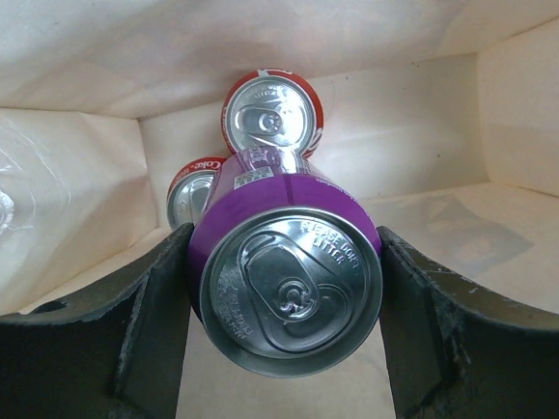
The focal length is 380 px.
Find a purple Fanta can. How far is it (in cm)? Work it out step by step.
Location: (284, 272)
Opposite edges: (246, 368), (324, 178)
Span in pixels = √((324 - 246)² + (368 - 178)²) = 205 px
Physical span ≈ 6.2 cm
Distance = focal length · physical span / span in pixels = 380 · 6.2 / 205 = 11.5 cm
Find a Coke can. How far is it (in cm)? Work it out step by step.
Location: (271, 108)
Opposite edges: (223, 108), (323, 116)
Span in pixels = √((323 - 223)² + (116 - 108)²) = 100 px
Physical span ≈ 5.9 cm
Distance = focal length · physical span / span in pixels = 380 · 5.9 / 100 = 22.4 cm
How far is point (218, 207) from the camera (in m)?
0.12
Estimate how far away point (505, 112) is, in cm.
26.2
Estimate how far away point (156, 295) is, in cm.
9.3
